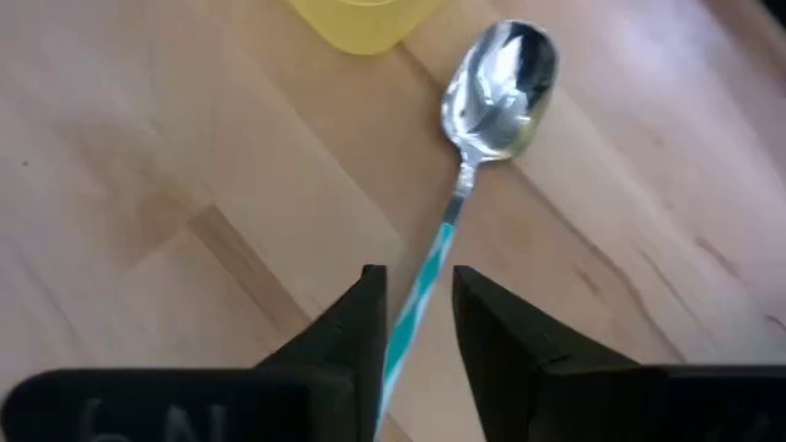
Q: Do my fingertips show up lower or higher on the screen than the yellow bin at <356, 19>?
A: lower
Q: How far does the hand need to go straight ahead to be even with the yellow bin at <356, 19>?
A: about 70 mm
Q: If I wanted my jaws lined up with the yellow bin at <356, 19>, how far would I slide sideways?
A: 23 mm to the left
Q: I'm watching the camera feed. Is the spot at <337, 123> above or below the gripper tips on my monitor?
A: above
